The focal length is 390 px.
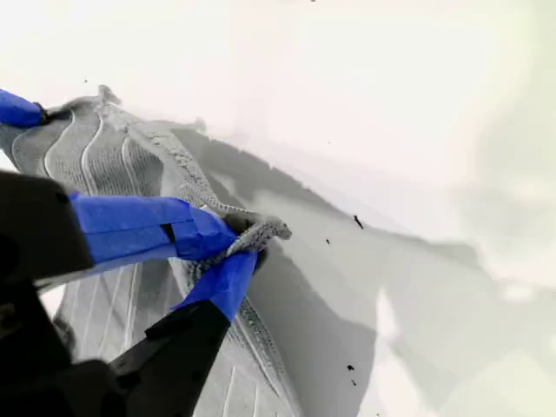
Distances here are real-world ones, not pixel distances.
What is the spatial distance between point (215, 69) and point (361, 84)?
0.083 m

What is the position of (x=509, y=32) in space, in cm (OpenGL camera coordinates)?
(8.7, 6.7, -14.9)

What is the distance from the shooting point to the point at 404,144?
17.3 cm

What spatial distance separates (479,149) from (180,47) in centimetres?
16.7

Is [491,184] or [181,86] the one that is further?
[181,86]

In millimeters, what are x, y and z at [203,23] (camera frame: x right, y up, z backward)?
(-42, 100, -215)

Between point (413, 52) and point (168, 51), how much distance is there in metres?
0.139

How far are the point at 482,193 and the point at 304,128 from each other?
0.085 m

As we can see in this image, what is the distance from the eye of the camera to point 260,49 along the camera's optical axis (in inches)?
7.89

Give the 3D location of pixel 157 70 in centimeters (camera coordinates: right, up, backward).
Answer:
(-7.3, 8.2, -23.4)

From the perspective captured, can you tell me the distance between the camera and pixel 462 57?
0.158 m

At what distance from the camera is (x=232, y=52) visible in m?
0.209

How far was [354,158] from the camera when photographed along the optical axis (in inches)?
7.27

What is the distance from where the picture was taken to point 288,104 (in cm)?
19.7

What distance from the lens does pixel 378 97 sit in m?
0.176

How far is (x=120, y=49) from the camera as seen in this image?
9.71 inches

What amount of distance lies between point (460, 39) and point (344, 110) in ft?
0.178

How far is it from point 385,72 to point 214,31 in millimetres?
97

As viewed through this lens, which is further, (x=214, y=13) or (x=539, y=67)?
(x=214, y=13)

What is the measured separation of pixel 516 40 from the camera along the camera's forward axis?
14.8 cm

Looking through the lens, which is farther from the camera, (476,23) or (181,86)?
(181,86)
